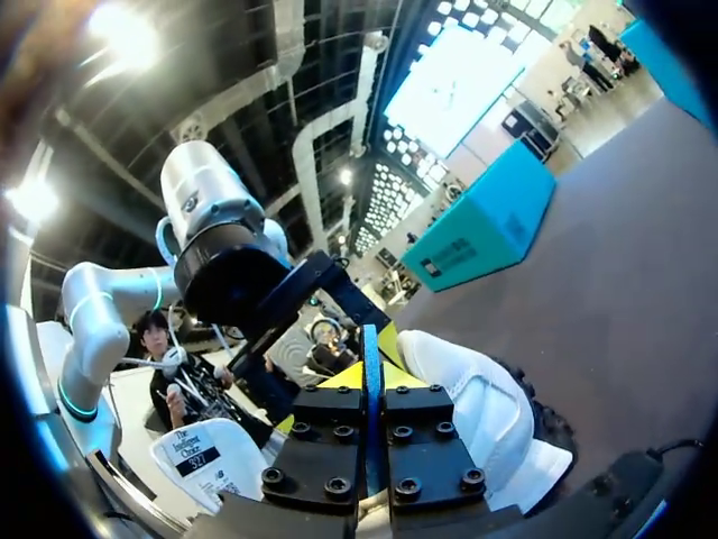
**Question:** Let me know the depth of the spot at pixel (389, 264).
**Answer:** 646.4 cm

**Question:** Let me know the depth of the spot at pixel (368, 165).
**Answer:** 631.3 cm

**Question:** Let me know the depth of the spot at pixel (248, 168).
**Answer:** 470.9 cm

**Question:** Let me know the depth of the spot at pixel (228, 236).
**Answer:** 12.3 cm

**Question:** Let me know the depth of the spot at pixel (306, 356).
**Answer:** 276.7 cm

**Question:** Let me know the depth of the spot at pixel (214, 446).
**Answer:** 9.4 cm

